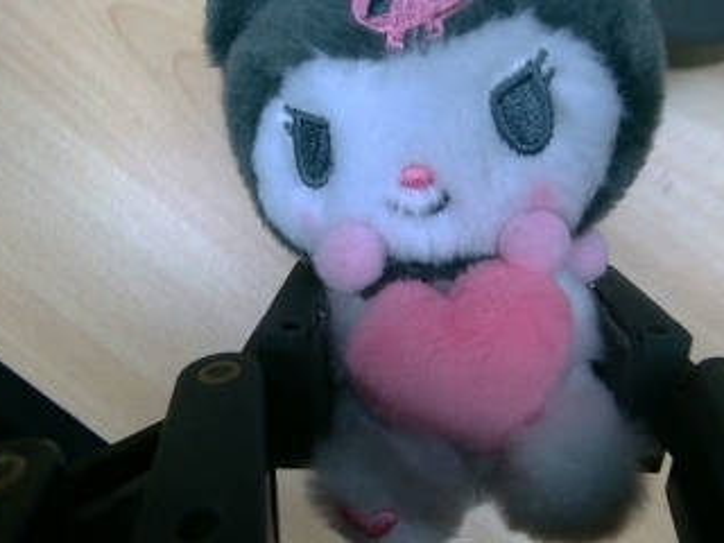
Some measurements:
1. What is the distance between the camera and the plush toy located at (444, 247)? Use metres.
0.074 metres
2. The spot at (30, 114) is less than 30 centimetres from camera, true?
Yes
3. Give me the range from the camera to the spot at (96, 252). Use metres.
0.200 metres
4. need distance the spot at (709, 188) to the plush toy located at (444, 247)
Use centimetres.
15.1 centimetres
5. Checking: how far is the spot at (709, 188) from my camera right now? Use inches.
6.6 inches
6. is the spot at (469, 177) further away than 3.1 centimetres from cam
Yes
